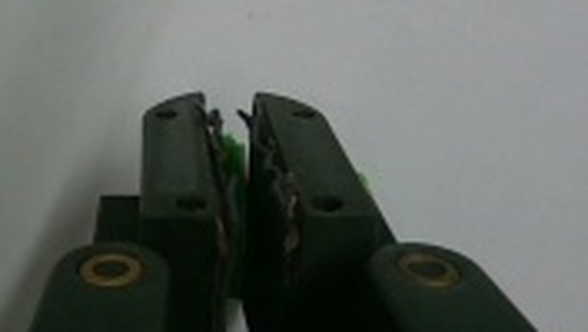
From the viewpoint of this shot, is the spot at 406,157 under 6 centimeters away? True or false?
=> False.
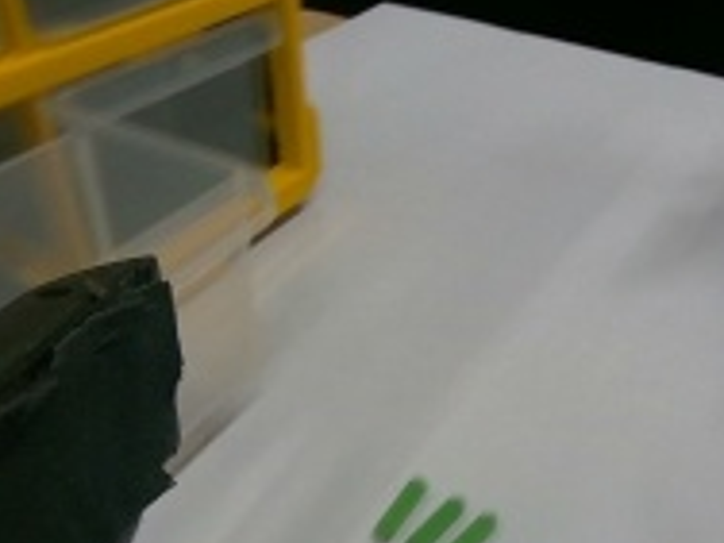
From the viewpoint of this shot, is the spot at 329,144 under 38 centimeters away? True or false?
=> False.
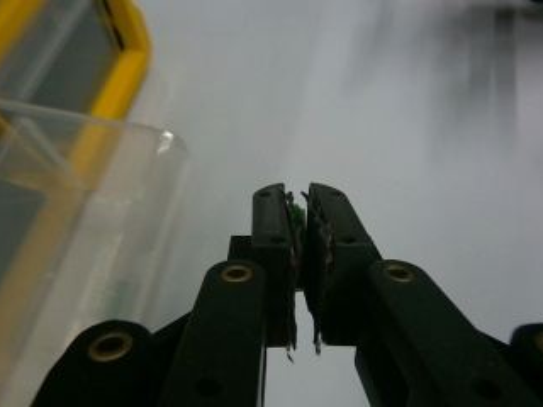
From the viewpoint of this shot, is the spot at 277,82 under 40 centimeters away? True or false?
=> True.
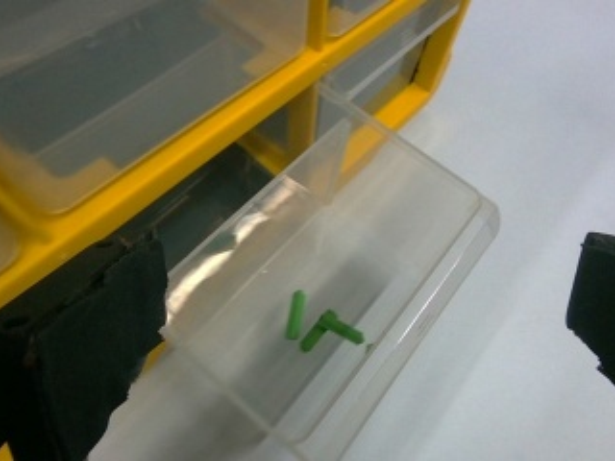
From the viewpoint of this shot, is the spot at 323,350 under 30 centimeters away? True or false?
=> True.
